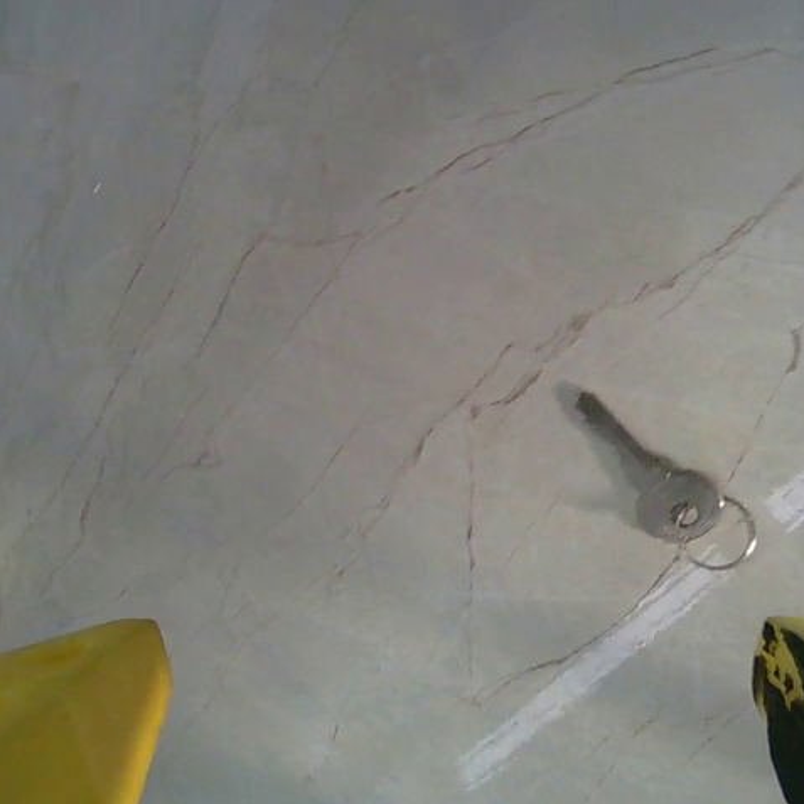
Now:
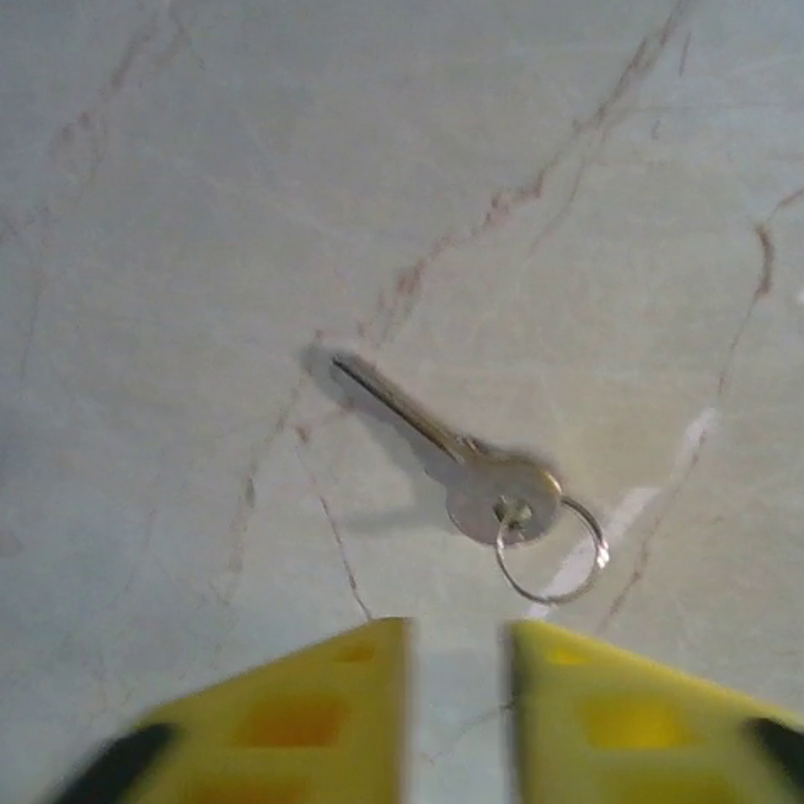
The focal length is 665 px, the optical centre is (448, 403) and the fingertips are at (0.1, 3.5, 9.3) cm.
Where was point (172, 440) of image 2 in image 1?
[377, 400]
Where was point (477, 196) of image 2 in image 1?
[635, 281]
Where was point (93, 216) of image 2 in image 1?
[389, 244]
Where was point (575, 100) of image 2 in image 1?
[704, 241]
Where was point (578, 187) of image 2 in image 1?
[696, 288]
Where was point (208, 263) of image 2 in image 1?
[453, 287]
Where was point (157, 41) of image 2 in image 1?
[473, 160]
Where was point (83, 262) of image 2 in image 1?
[369, 269]
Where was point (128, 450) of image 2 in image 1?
[340, 402]
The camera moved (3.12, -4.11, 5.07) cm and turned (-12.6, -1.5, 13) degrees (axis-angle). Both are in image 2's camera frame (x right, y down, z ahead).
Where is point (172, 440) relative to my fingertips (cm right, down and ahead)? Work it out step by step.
Same point in image 1: (377, 400)
Lens distortion: small
With the camera's turn undone = (377, 400) rotated by (12.6, 1.5, -13) degrees = (377, 267)
Shift in x = 377 − 172 = 205 px
Pixels from centre = 377 − 448 = -71 px
Depth = (focal length × move right − pixels from centre × move ahead) / shift = (665 × 3.12 − (-71) × 5.07) / 205 = (2074.8 − (-359.97)) / 205 = 2434.77 / 205 = 11.9 cm
Right of the camera = (x − centre x) × depth / focal length = (172 − 448) × 11.9 / 665 = -4.9 cm
Down from the camera = (y − centre y) × depth / focal length = (440 − 403) × 11.9 / 665 = 0.7 cm
From the fingertips = (right, down, depth) − fingertips = (-4.9, 0.7, 11.9) − (0.1, 3.5, 9.3) = (-5.0, -2.8, 2.6) cm
Between the fingers? no
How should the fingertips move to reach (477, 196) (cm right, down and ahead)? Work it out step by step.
Same point in image 1: (635, 281)
Lens distortion: small
With the camera's turn undone = (635, 281) rotated by (12.6, 1.5, -13) degrees = (616, 75)
Shift in x = 616 − 477 = 139 px
Pixels from centre = 616 − 448 = 168 px
Depth = (focal length × move right − pixels from centre × move ahead) / shift = (665 × 3.12 − 168 × 5.07) / 139 = (2074.8 − 851.76) / 139 = 1223.04 / 139 = 8.8 cm
Right of the camera = (x − centre x) × depth / focal length = (477 − 448) × 8.8 / 665 = 0.4 cm
Down from the camera = (y − centre y) × depth / focal length = (196 − 403) × 8.8 / 665 = -2.7 cm
From the fingertips = (right, down, depth) − fingertips = (0.4, -2.7, 8.8) − (0.1, 3.5, 9.3) = (0.3, -6.2, -0.5) cm
Between the fingers? no
